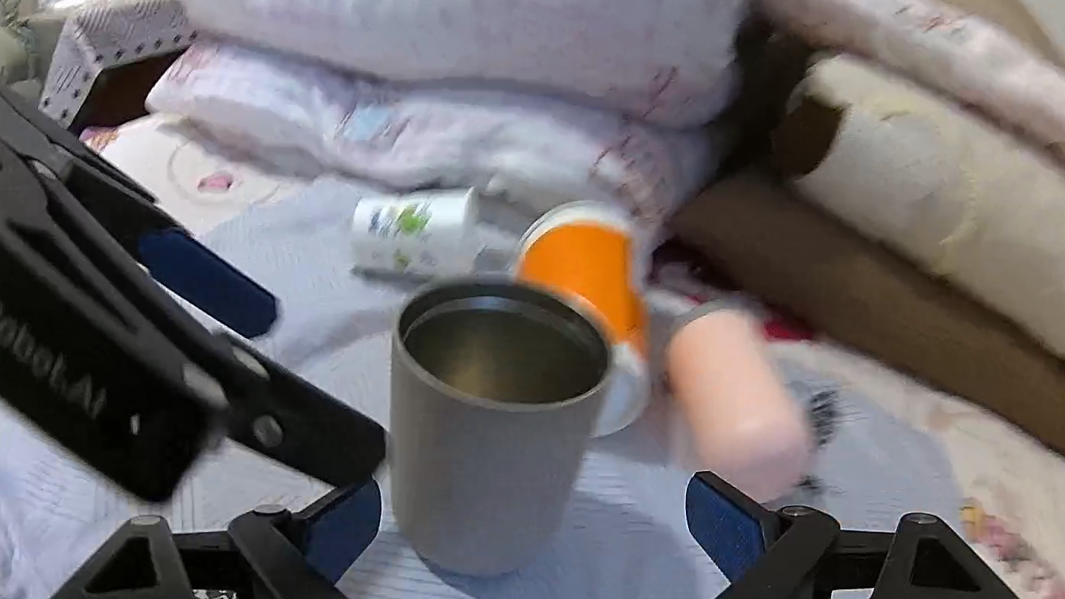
With fingers that open to 0.1 m, is the taupe cup @ (497, 370) narrow enough for the gripper to close around it? -> yes
Down or up in the picture: which way must the taupe cup @ (497, 370) go to end up at the orange cup @ (577, 250)? -> up
Suppose the orange cup @ (577, 250) doesn't move. Would the taupe cup @ (497, 370) have to travel farther from the camera or closer to the camera to reach it? -> farther
